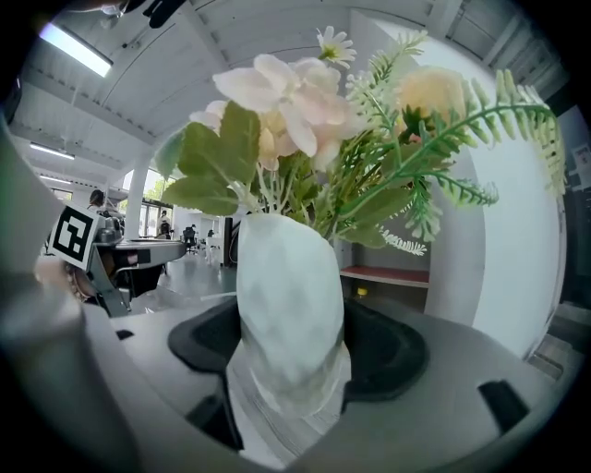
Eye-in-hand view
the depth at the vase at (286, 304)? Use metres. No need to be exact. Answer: That's 0.06 m.
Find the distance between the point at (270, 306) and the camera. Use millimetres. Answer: Roughly 64 mm from the viewpoint.
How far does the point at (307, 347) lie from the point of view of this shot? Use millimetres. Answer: It's about 62 mm away.
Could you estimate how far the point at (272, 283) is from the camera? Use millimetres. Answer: It's about 65 mm away.
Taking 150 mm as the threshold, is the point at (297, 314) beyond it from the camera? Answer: no
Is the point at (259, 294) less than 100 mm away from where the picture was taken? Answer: yes
